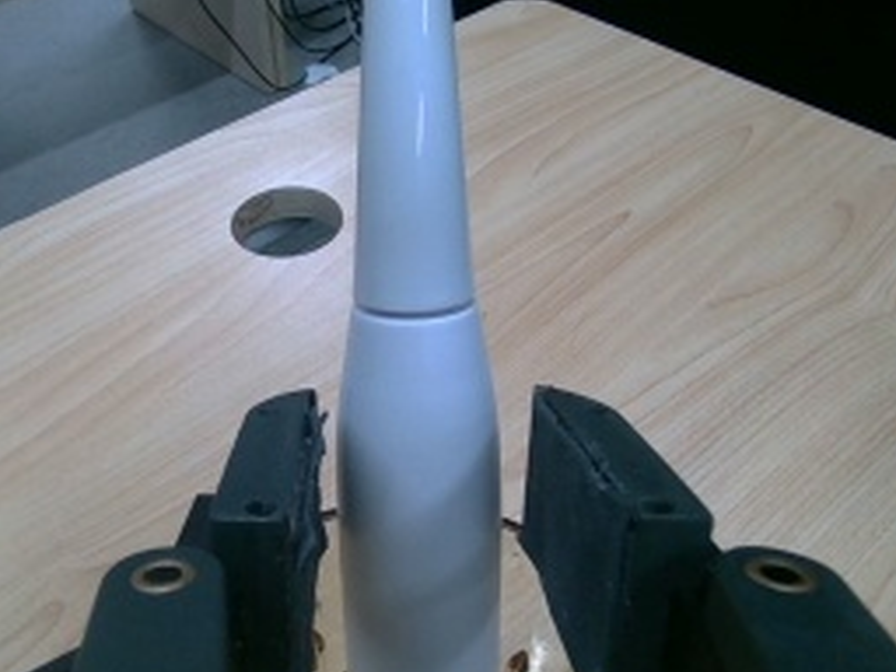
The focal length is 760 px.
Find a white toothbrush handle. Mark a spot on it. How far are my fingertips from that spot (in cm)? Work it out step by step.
Where the fingertips would meet: at (411, 460), depth ~ 11.4 cm
White toothbrush handle: at (411, 498), depth ~ 9.4 cm
Forward = object depth - fingertip depth = 9.4 - 11.4 = -2.0 cm
Right of the fingertips ~ -0.2 cm
Down from the fingertips ~ 0.3 cm
Total distance = sqrt(forward**2 + right**2 + down**2) = sqrt((-2.0)**2 + (-0.2)**2 + 0.3**2) = 2.0 cm
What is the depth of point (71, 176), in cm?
142.0
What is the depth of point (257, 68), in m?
1.538
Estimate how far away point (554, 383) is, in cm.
26.9
